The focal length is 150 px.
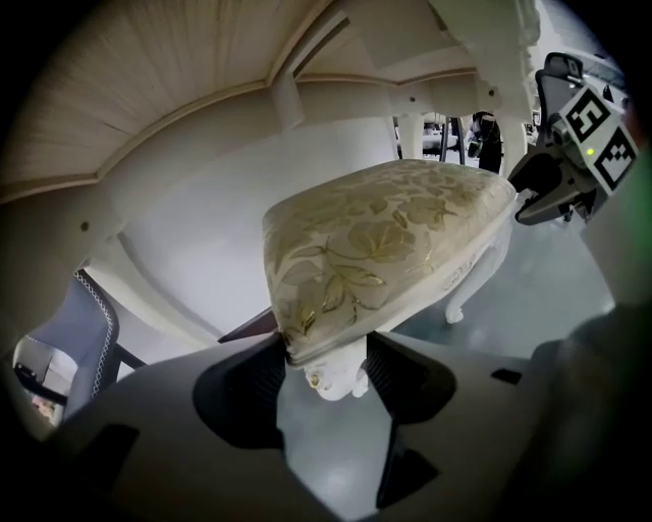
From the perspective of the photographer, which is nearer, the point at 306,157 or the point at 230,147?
the point at 230,147

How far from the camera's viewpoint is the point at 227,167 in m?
0.275

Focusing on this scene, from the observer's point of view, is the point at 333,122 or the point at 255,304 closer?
the point at 333,122

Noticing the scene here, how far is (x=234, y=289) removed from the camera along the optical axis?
0.399m

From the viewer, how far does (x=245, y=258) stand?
39.0 centimetres

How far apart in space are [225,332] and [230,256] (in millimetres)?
272

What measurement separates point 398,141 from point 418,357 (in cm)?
73.0

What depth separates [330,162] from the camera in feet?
1.342

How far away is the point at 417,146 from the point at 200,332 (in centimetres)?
94.3

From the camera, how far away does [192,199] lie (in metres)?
0.261

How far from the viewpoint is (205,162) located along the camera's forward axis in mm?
240

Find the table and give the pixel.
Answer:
[153, 92]

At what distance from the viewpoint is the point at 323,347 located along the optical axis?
0.075 meters

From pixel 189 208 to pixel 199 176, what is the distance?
7.4cm

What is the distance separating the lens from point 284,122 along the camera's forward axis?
11.11 inches

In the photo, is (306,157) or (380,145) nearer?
(306,157)

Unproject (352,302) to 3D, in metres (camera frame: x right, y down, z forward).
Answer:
(0.013, 0.021, 0.075)

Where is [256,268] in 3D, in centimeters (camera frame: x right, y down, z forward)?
(-20.7, 2.1, 42.1)

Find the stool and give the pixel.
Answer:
(387,236)
